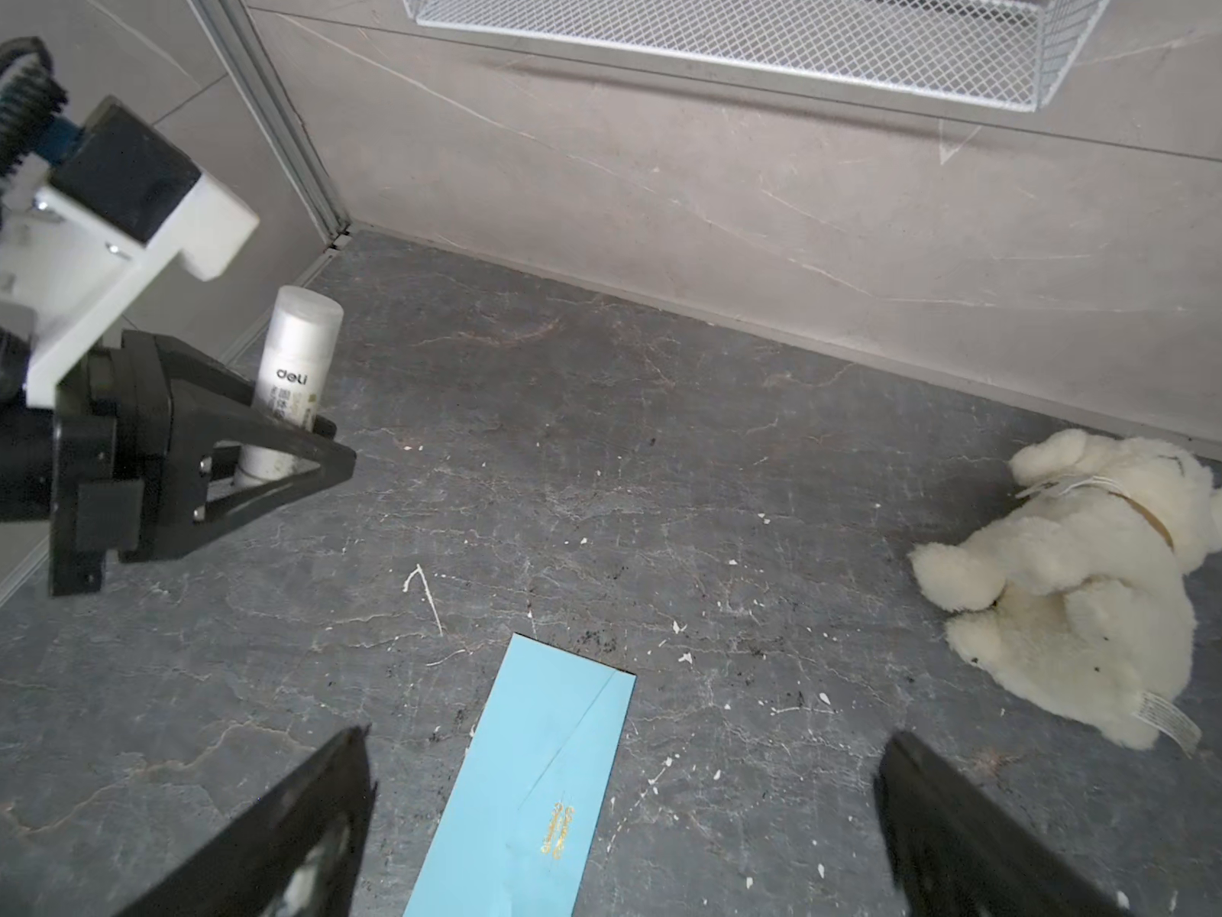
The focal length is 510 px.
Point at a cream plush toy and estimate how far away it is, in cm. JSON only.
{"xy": [1076, 587], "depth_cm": 33.3}
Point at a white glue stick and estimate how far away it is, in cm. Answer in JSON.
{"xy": [297, 361], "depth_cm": 22.8}
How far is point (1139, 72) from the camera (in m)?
0.35
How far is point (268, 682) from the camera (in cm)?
43.0
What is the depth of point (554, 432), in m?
0.54
